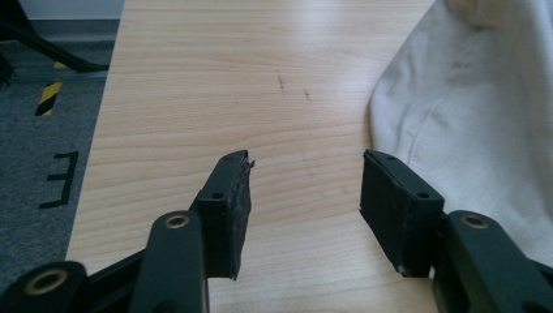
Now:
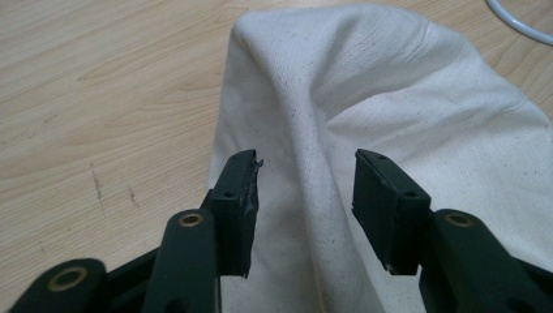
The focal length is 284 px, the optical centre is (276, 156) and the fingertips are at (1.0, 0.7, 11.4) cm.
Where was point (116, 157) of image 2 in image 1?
[297, 71]
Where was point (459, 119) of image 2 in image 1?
out of view
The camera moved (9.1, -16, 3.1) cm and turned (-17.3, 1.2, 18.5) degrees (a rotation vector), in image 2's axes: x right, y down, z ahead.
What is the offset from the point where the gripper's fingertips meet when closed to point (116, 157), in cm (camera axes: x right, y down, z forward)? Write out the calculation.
In image 1: (297, 71)
Lens distortion: small
With the camera's turn undone = (297, 71) rotated by (17.3, -1.2, -18.5) degrees = (246, -35)
Shift in y = -35 - 157 = -192 px
Pixels from centre = -35 - 156 = -191 px
Depth = (focal length × move down - pixels from centre × move ahead) / shift = (284 × (-16) - (-191) × 3.1) / (-192) = (-4544 - (-592.1)) / (-192) = -3951.9 / (-192) = 20.6 cm
Right of the camera = (x - centre x) × depth / focal length = (116 - 276) × 20.6 / 284 = -11.6 cm
Down from the camera = (y - centre y) × depth / focal length = (157 - 156) × 20.6 / 284 = 0.1 cm
From the fingertips = (right, down, depth) - fingertips = (-11.6, 0.1, 20.6) - (1.0, 0.7, 11.4) = (-12.6, -0.6, 9.2) cm
Is that point where the fingertips would close? no
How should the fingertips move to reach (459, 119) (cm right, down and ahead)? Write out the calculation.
In image 1: out of view, so can't triangulate
Estimated depth ≈ 14.6 cm
Right of the camera = (x - centre x) × depth / focal length = (459 - 276) × 14.6 / 284 = 9.4 cm
Down from the camera = (y - centre y) × depth / focal length = (119 - 156) × 14.6 / 284 = -1.9 cm
From the fingertips = (right, down, depth) - fingertips = (9.4, -1.9, 14.6) - (1.0, 0.7, 11.4) = (8.4, -2.6, 3.2) cm
Is that point where the fingertips would close? no
